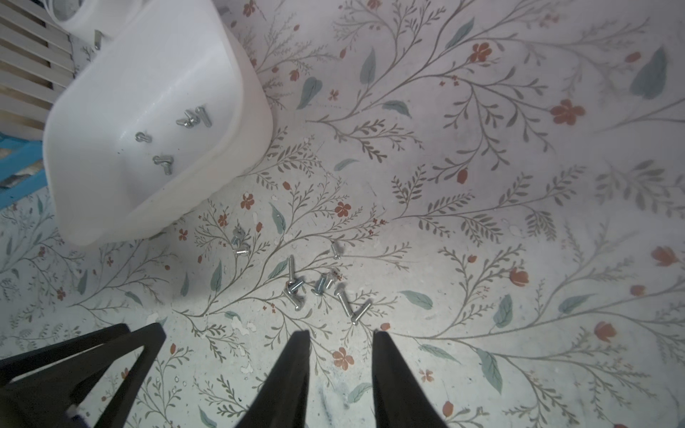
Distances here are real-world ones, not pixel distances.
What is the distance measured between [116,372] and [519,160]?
0.484m

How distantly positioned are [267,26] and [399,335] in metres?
0.316

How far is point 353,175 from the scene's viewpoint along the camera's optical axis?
220mm

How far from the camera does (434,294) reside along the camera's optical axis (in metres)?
0.193

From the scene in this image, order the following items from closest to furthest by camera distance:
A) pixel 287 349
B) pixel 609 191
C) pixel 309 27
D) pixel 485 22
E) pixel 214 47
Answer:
1. pixel 287 349
2. pixel 609 191
3. pixel 485 22
4. pixel 309 27
5. pixel 214 47

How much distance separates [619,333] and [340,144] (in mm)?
237

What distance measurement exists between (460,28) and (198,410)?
16.89 inches

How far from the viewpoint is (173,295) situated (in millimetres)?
277

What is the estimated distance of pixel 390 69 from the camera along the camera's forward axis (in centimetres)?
21.5

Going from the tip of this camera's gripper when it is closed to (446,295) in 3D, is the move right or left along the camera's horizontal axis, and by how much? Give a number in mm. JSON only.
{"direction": "right", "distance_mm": 84}

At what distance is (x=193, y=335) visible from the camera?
26.5 cm

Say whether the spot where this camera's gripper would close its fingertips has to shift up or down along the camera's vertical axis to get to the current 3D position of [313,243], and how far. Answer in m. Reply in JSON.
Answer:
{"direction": "up", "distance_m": 0.021}

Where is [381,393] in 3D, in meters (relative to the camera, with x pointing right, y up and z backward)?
(0.013, -0.052, -0.073)

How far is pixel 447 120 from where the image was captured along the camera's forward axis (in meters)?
0.198

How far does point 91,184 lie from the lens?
0.277 m

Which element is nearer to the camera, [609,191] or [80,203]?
[609,191]

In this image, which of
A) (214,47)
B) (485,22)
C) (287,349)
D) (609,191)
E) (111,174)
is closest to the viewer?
(287,349)

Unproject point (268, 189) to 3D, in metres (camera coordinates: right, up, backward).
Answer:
(-0.073, 0.019, -0.247)

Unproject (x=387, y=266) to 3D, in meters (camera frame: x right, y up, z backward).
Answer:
(0.041, -0.046, -0.206)

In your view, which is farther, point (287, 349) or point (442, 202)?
point (442, 202)

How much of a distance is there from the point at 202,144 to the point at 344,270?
0.686ft

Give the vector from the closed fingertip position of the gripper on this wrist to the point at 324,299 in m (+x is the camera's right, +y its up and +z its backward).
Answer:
(-0.014, -0.027, -0.126)

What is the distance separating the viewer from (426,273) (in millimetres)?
196

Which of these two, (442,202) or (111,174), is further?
(111,174)

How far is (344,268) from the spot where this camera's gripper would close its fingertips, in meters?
0.122

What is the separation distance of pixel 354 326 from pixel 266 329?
0.091 m

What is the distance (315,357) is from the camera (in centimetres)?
22.1
